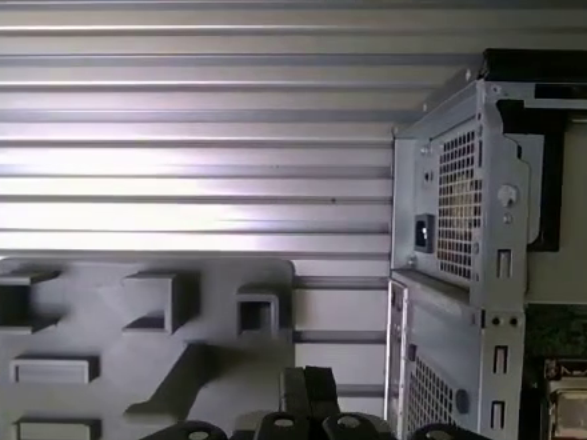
Depth comparison of the spot at column 42, row 343 and the spot at column 503, row 223: the farther is the spot at column 42, row 343.
The spot at column 268, row 371 is at a depth of 37 centimetres.
The depth of the spot at column 502, row 27 exceeds that of the spot at column 542, row 204 by 17 centimetres.
From the viewpoint of this photo, the spot at column 23, row 186 is 37 centimetres away.
From the spot at column 502, row 27 to the spot at column 503, row 223 it is 23 centimetres.
The spot at column 104, row 256 is at a depth of 37 centimetres.
